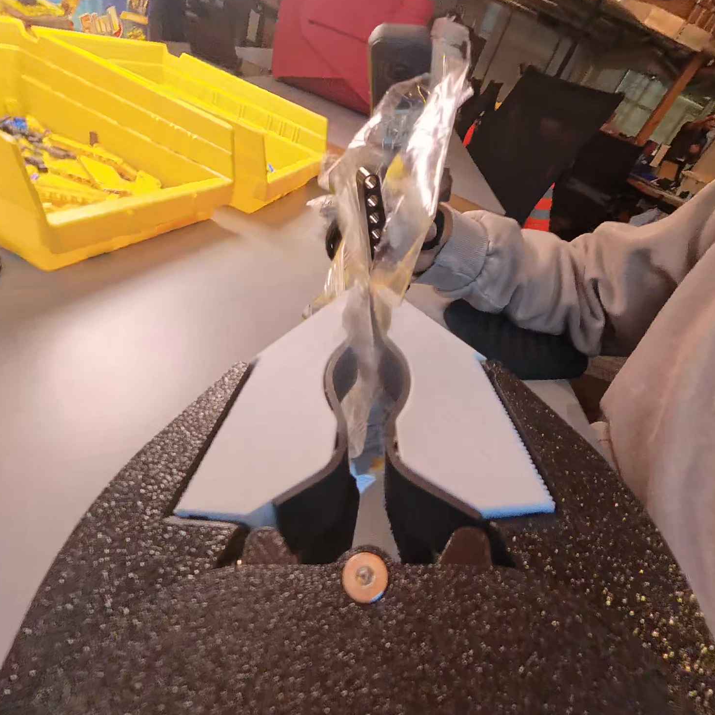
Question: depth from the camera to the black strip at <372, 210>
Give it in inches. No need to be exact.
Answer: About 5 inches.

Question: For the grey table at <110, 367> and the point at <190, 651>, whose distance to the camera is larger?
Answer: The grey table at <110, 367>.

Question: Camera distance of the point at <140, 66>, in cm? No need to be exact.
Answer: About 55 centimeters.

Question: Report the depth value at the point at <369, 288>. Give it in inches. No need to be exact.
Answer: About 5 inches.

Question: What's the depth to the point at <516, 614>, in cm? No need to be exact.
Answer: About 5 centimeters.

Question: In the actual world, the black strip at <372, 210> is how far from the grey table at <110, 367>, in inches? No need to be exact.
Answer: About 9 inches.

